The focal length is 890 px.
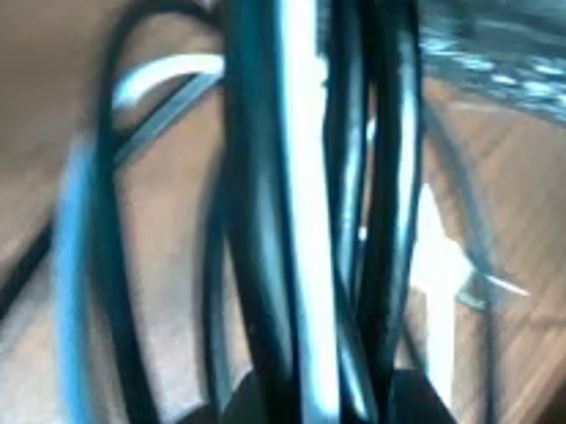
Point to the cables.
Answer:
(280, 25)

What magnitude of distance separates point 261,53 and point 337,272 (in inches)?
0.79

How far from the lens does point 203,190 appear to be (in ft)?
1.142

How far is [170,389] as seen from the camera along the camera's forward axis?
33.7 centimetres

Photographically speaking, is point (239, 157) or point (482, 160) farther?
point (482, 160)

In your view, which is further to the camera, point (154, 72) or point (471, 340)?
point (471, 340)

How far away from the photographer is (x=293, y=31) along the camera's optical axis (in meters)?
0.071

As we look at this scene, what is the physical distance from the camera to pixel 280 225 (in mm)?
73

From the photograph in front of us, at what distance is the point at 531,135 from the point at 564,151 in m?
0.020

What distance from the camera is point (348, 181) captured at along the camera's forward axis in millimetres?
78

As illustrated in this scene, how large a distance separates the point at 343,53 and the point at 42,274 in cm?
26.5

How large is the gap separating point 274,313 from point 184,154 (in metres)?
0.277

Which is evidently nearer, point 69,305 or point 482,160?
point 69,305

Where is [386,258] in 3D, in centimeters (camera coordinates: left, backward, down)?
(-1.0, -8.2, 0.4)

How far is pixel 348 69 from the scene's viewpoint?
0.250 feet

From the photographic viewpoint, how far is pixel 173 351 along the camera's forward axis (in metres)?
0.339

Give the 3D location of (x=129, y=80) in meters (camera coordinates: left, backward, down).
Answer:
(0.057, -0.337, -0.050)

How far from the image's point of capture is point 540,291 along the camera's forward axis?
15.84 inches
